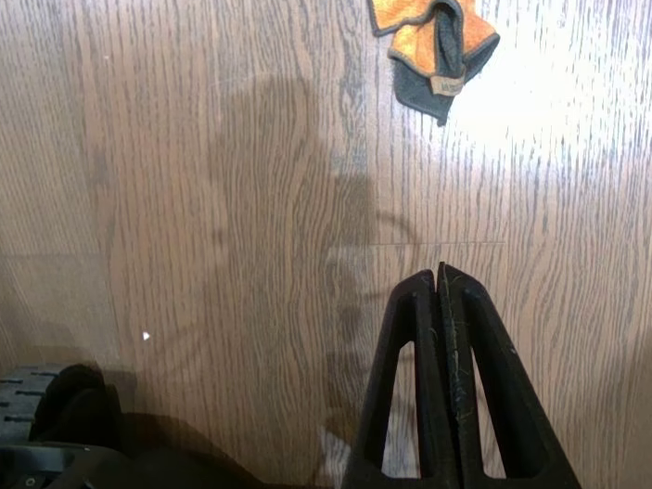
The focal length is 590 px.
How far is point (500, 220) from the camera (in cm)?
53.0
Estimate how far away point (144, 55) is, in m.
0.494
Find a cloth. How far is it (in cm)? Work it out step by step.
Position in the image: (421, 6)
Opposite edges: (390, 56), (488, 23)
Apparent size = √((488 - 390)² + (56 - 23)²) = 103 px
True size ≈ 8.3 cm
Depth = focal length × true size / apparent size = 590 × 8.3 / 103 = 47.5 cm
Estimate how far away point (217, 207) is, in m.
0.532
